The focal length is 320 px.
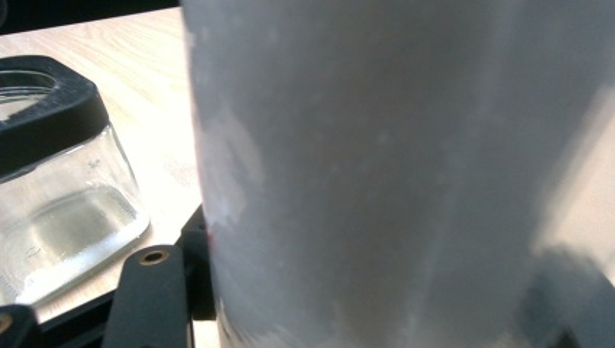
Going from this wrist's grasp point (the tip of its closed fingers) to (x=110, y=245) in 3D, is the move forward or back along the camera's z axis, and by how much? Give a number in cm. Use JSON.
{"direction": "forward", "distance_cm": 5.9}

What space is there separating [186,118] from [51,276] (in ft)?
0.522

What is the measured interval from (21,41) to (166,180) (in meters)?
0.380

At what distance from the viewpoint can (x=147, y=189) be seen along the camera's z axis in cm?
20.7

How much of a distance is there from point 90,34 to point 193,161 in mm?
358

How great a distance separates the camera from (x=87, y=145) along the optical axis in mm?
125

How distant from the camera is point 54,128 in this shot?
0.112 m

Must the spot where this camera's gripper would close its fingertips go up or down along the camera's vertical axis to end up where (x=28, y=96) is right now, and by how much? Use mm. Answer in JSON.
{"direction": "up", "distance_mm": 38}

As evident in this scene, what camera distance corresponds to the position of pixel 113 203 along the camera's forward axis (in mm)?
195

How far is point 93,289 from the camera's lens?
15.1 cm

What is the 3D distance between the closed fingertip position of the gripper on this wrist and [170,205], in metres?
0.127

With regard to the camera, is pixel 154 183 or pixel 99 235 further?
pixel 154 183

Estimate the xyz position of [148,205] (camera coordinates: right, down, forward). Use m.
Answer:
(-0.099, 0.020, 0.196)

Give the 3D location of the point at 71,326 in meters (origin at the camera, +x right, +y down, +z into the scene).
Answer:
(-0.047, 0.031, 0.063)

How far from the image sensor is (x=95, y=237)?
0.175m

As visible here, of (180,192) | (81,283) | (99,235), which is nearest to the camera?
(81,283)

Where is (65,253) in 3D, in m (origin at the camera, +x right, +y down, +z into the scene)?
(-0.128, 0.042, 0.167)

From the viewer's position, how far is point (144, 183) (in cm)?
21.2

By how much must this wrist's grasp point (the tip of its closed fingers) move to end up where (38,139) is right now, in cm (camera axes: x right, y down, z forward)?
(-10.3, -1.8, -0.3)

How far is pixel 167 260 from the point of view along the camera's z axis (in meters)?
0.070

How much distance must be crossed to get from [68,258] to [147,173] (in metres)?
0.073

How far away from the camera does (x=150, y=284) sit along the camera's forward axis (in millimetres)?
61

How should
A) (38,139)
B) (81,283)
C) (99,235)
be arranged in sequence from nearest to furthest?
1. (38,139)
2. (81,283)
3. (99,235)

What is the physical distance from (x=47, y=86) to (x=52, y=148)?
36 millimetres

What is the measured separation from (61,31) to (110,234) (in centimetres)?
43.1
